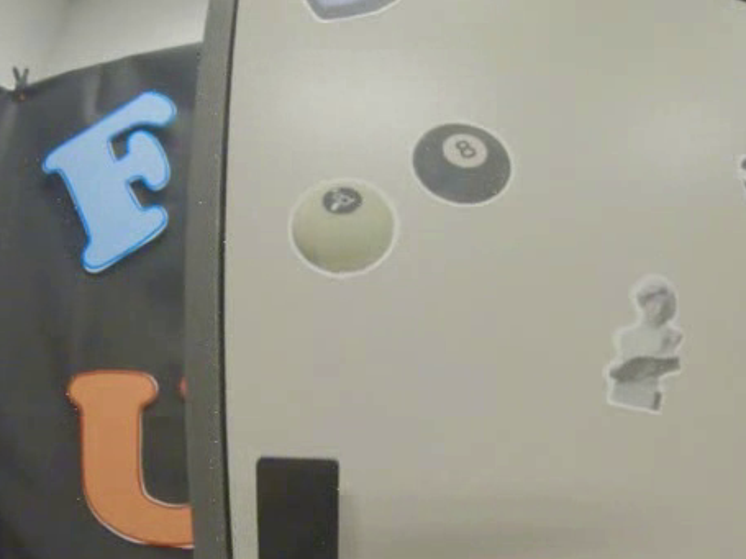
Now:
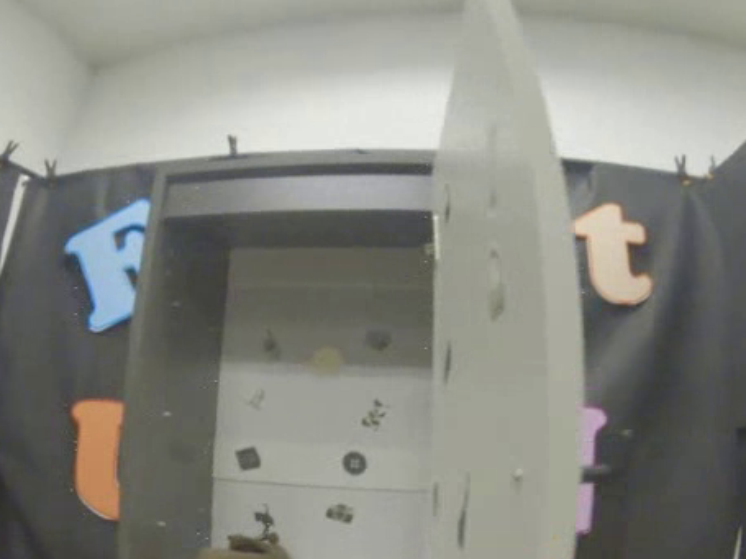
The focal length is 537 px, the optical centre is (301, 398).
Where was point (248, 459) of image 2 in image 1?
hidden
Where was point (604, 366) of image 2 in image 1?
hidden
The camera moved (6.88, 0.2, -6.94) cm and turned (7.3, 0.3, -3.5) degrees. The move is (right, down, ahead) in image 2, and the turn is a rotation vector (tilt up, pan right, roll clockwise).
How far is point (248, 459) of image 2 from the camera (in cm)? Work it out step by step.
Same point in image 1: hidden, so can't triangulate
Estimated depth ≈ 69.7 cm
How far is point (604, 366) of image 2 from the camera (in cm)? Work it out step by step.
Same point in image 1: hidden, so can't triangulate
Estimated depth ≈ 73.1 cm
